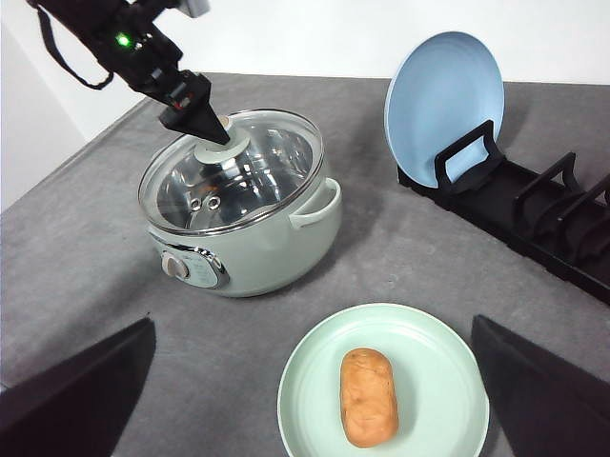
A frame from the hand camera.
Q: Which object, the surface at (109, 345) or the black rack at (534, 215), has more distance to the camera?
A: The black rack at (534, 215).
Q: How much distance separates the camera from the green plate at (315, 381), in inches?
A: Around 17.9 in.
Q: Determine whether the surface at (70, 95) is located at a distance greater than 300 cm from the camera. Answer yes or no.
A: No.
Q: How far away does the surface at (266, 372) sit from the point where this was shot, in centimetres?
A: Around 48.5 cm.
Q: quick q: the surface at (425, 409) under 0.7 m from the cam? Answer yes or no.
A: Yes.
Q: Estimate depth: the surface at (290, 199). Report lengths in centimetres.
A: Around 47.6 cm.
